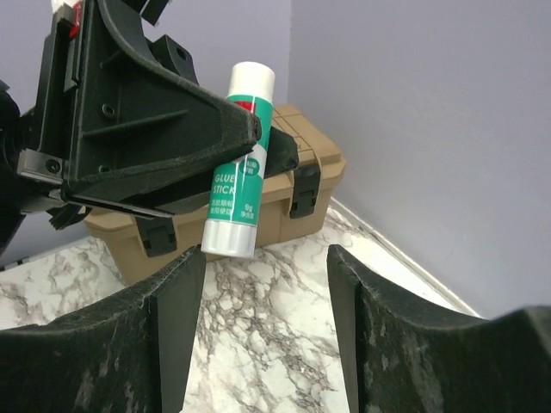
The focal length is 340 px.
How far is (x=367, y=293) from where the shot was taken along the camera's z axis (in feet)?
0.294

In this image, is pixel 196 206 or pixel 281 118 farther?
pixel 281 118

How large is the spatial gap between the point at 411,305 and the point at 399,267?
2.150 feet

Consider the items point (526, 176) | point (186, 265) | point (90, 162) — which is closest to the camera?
point (186, 265)

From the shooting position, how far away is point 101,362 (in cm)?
6.3

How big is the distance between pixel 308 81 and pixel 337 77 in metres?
0.096

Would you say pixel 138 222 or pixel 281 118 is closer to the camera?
pixel 138 222

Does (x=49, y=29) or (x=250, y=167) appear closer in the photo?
(x=250, y=167)

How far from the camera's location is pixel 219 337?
1.826ft

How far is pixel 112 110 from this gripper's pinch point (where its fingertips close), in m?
0.095

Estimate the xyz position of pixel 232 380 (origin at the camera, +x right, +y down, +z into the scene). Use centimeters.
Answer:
(-7.0, 26.0, 50.6)

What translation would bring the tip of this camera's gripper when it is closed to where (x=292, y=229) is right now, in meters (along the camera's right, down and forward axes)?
(0.035, 0.022, 0.549)

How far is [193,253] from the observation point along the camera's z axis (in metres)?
0.133

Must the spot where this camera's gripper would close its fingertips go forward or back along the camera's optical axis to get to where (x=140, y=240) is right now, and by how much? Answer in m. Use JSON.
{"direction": "forward", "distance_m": 0.368}

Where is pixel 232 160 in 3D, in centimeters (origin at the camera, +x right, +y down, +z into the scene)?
(-1.6, -1.8, 12.2)

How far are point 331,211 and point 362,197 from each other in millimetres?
83

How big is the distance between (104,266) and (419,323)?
2.297ft

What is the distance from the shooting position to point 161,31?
24.31 inches

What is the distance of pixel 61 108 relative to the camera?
6.12 inches

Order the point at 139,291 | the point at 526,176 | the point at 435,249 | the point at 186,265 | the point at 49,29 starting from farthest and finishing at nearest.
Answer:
the point at 435,249, the point at 49,29, the point at 526,176, the point at 186,265, the point at 139,291

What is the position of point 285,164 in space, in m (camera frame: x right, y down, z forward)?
(0.003, -0.017, 0.133)

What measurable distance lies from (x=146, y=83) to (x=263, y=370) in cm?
48.3

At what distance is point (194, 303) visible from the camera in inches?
5.08

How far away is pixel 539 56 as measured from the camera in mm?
419

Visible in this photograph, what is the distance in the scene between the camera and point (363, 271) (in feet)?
0.355

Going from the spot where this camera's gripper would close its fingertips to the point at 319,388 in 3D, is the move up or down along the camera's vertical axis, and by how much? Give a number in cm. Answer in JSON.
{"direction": "down", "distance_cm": 25.1}

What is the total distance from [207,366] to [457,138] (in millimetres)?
537
